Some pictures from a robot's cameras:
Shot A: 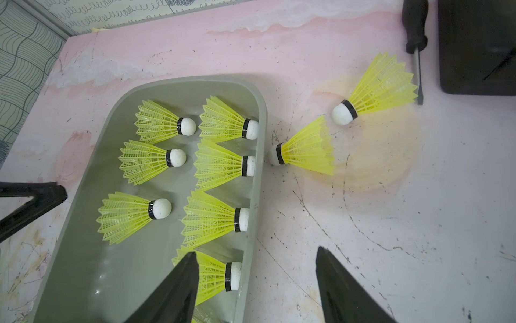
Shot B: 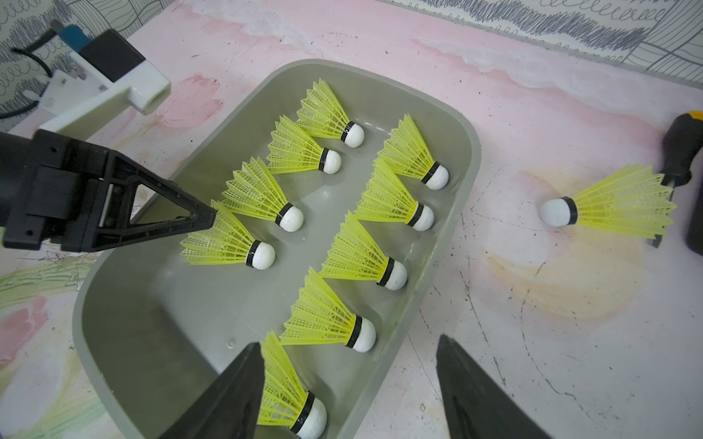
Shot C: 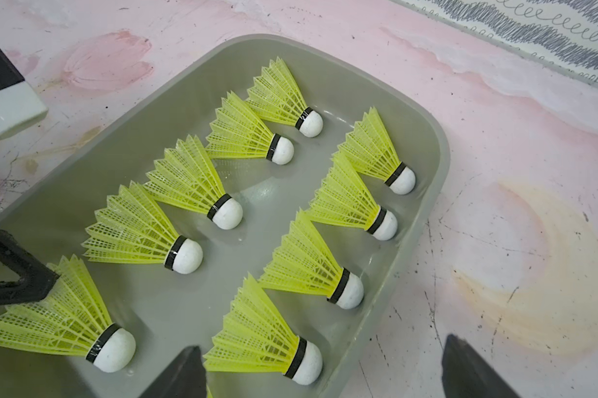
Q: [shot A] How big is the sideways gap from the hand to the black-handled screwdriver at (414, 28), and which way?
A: 202 millimetres to the right
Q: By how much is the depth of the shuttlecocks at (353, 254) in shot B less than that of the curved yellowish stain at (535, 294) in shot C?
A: 64 millimetres
